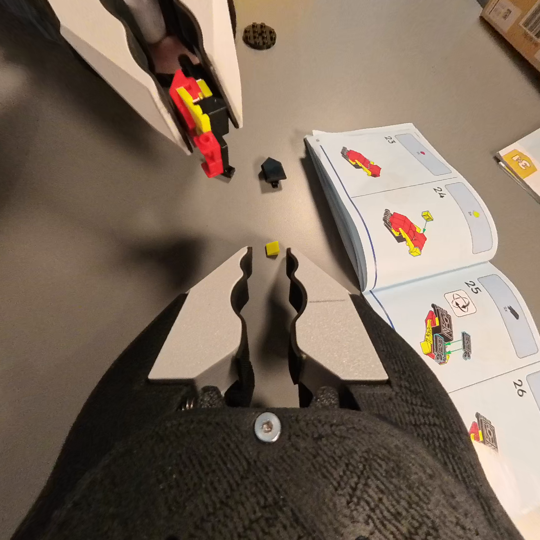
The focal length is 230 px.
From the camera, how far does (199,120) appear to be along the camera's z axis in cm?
9.0

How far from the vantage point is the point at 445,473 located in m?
0.044

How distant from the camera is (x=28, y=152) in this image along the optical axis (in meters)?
0.165

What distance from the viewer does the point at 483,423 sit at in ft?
0.431

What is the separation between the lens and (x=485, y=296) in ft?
0.496

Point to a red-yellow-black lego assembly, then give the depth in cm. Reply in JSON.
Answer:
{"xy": [201, 122], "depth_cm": 8.9}

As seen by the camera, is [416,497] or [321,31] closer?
[416,497]

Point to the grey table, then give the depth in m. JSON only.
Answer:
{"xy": [87, 233], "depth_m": 0.151}

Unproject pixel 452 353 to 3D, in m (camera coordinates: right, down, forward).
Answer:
(0.112, 0.051, 0.139)

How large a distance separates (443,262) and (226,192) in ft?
0.521

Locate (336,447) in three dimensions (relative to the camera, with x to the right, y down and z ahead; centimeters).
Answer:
(1.4, 3.7, 4.7)

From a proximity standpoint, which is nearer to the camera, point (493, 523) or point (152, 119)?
point (493, 523)

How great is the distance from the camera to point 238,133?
18.6 cm

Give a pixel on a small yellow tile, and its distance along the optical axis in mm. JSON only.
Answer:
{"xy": [271, 249], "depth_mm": 154}

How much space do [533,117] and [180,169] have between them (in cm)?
33.4

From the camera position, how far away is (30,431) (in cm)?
11.7

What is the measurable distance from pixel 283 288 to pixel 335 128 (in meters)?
0.150

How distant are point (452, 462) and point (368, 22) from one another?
0.370 metres

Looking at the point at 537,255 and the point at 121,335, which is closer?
the point at 121,335

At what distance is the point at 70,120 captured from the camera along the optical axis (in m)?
0.176
